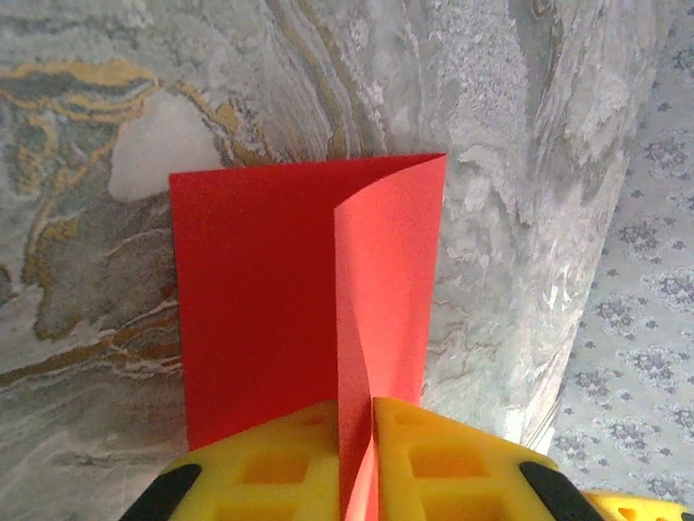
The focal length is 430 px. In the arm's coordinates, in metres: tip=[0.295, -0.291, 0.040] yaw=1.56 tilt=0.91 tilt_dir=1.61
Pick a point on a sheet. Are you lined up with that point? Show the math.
Sheet: at (255, 304)
Going straight down, the gripper lands at: (319, 399)
Gap right in the picture ≈ -0.010 m
Gap up in the picture ≈ 0.027 m
Picture right, in the arm's axes = (cos(yaw), sin(yaw)) = (cos(1.56), sin(1.56)) = (0.011, 1.000)
Picture up, in the arm's axes = (-sin(yaw), cos(yaw)) = (-1.000, 0.011)
Move = gap right × picture right + gap up × picture up = -0.010 × (0.011, 1.000) + 0.027 × (-1.000, 0.011) = (-0.027, -0.010) m
New position = tip + move = (0.295, -0.291) + (-0.027, -0.010) = (0.268, -0.301) m
Length of the move = √((-0.027)² + (-0.010)²) = 0.029 m
Lined up (within 0.02 m)? 0.029 ≥ 0.02, so no
